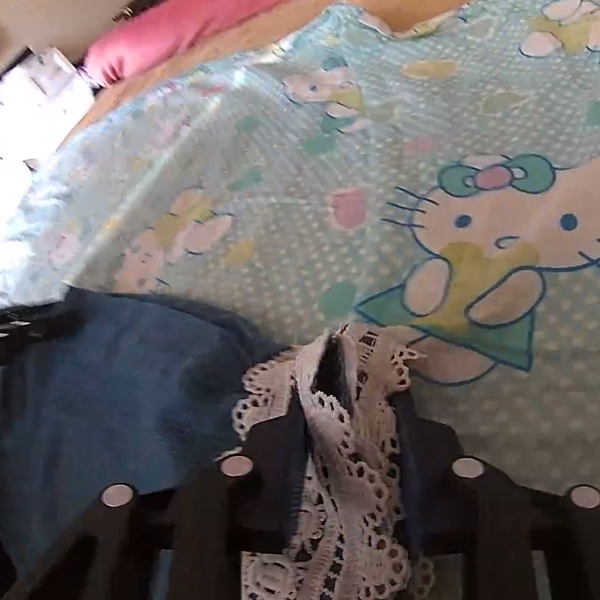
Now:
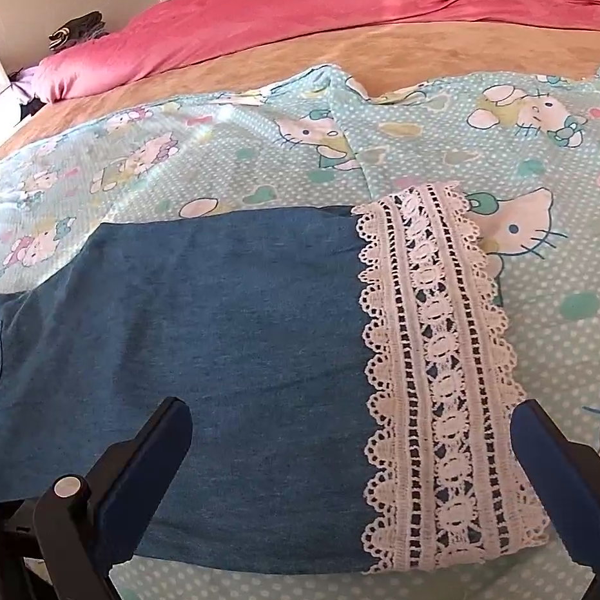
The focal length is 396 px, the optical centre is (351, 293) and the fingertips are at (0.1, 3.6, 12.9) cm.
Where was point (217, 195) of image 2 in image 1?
[206, 182]
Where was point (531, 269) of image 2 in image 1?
[590, 300]
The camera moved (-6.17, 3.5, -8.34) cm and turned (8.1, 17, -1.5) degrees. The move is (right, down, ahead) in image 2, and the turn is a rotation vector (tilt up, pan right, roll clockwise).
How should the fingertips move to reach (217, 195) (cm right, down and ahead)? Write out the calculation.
Match in image 1: (206, 182)
Lens distortion: noticeable, but triangulation still works here
With the camera's turn undone = (206, 182) rotated by (-8.1, -17, 1.5) degrees = (62, 221)
Shift in x = 62 − 217 = -155 px
Pixels from centre = 62 − 351 = -289 px
Depth = (focal length × move right − pixels from centre × move ahead) / shift = (396 × (-6.17) − (-289) × (-8.34)) / (-155) = (-2443.32 − 2410.26) / (-155) = -4853.58 / (-155) = 31.3 cm
Right of the camera ≈ -11.2 cm
Down from the camera ≈ -8.3 cm
From the fingertips = (right, down, depth) − fingertips = (-11.2, -8.3, 31.3) − (0.1, 3.6, 12.9) = (-11.3, -11.9, 18.4) cm
Between the fingers? no
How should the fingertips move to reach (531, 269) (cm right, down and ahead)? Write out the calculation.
Match in image 1: (590, 300)
Lens distortion: noticeable, but triangulation still works here
With the camera's turn undone = (590, 300) rotated by (-8.1, -17, 1.5) degrees = (451, 357)
Shift in y = 357 − 269 = 88 px
Pixels from centre = 357 − 293 = 64 px
Depth = (focal length × move down − pixels from centre × move ahead) / shift = (396 × 3.5 − 64 × (-8.34)) / 88 = (1386 − (-533.76)) / 88 = 1919.76 / 88 = 21.8 cm
Right of the camera ≈ 10.7 cm
Down from the camera ≈ -1.4 cm
From the fingertips = (right, down, depth) − fingertips = (10.7, -1.4, 21.8) − (0.1, 3.6, 12.9) = (10.6, -5.0, 8.9) cm
Between the fingers? no
